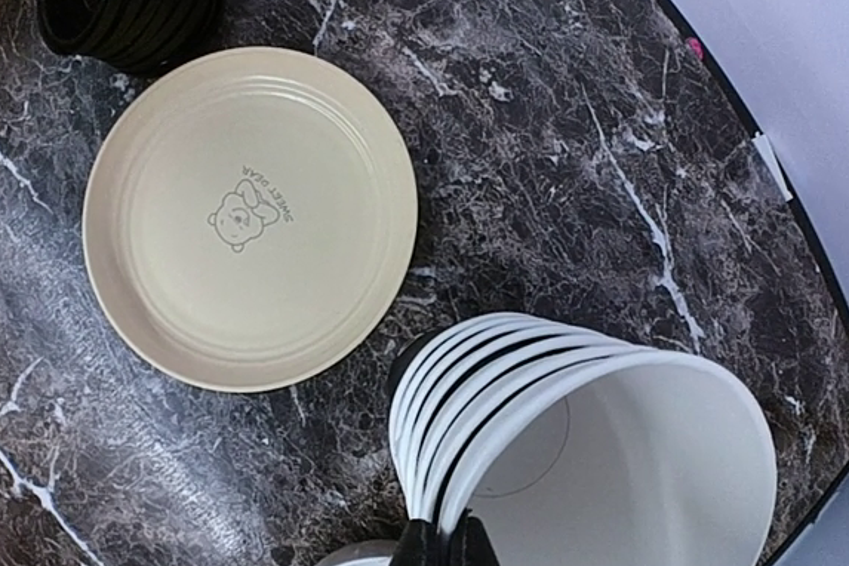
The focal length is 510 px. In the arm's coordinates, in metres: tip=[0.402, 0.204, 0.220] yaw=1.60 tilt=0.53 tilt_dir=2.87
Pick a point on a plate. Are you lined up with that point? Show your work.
Plate: at (252, 206)
Spot straight below the gripper: (442, 538)
Error right in the picture ≈ -0.079 m
Error up in the picture ≈ 0.108 m
Picture right, in the arm's axes = (cos(yaw), sin(yaw)) = (cos(1.60), sin(1.60)) = (-0.029, 1.000)
Picture up, in the arm's axes = (-sin(yaw), cos(yaw)) = (-1.000, -0.029)
Move = error right · picture right + error up · picture up = -0.079 · (-0.029, 1.000) + 0.108 · (-1.000, -0.029) = (-0.106, -0.082) m
Target = tip + move = (0.402, 0.204) + (-0.106, -0.082) = (0.296, 0.122) m
Distance to move = √((-0.106)² + (-0.082)²) = 0.134 m
Lined up (within 0.02 m)? 0.134 ≥ 0.02, so no
